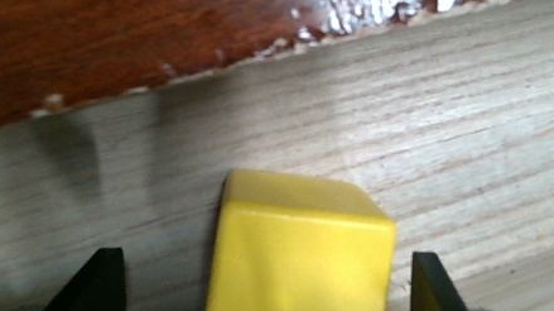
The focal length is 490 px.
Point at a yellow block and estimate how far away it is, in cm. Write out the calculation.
Position in the image: (306, 244)
Edge pixels: (212, 272), (385, 296)
Span in pixels = sqrt((385 - 212)^2 + (296 - 272)^2) = 175 px
Physical span: about 4.9 cm
Distance from the camera = focal length * physical span / span in pixels = 490 * 4.9 / 175 = 13.7 cm
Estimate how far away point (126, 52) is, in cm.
8.6
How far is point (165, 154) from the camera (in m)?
0.18
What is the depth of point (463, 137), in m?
0.19
